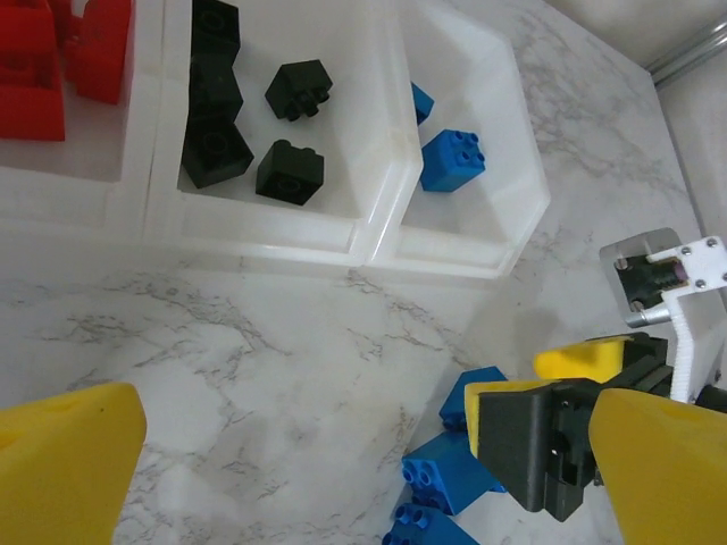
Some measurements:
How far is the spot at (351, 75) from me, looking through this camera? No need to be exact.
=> ~0.28 metres
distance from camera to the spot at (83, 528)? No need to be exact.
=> ~0.08 metres
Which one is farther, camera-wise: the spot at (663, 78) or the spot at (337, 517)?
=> the spot at (663, 78)
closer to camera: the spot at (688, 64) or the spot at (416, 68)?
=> the spot at (416, 68)
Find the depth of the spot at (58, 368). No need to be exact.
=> ~0.20 metres
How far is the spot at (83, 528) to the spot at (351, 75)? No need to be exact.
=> ~0.27 metres
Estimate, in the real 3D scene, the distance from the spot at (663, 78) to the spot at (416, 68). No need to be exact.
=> ~0.62 metres
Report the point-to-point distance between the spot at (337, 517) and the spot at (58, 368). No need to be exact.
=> ~0.16 metres
